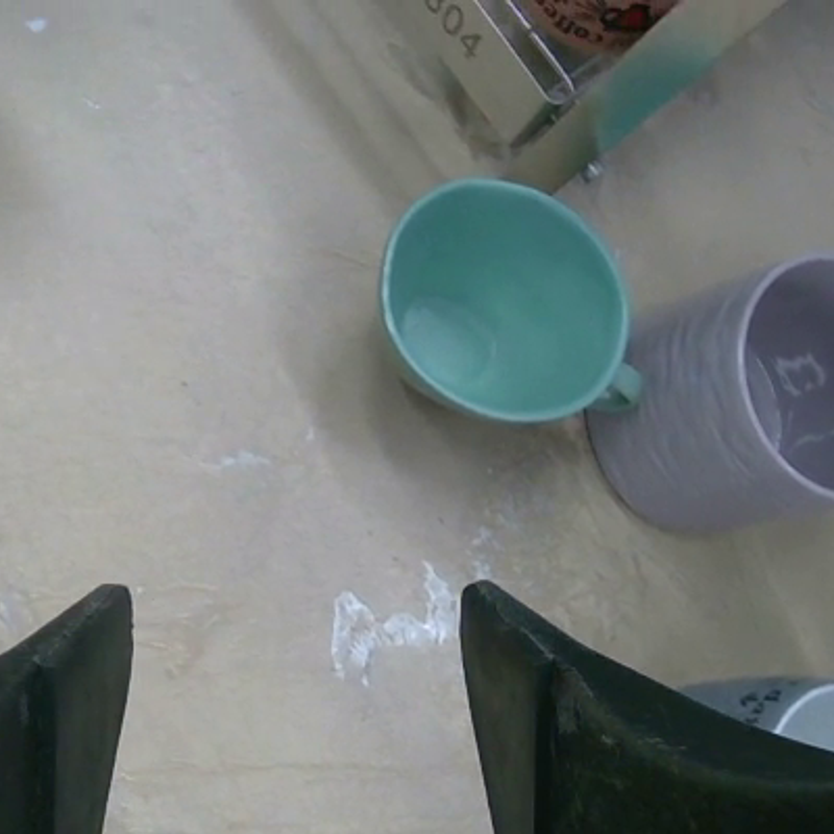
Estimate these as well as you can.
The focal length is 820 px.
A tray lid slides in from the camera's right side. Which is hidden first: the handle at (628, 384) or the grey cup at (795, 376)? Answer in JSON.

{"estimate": "the grey cup"}

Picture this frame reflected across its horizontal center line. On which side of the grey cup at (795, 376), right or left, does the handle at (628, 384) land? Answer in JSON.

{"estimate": "left"}

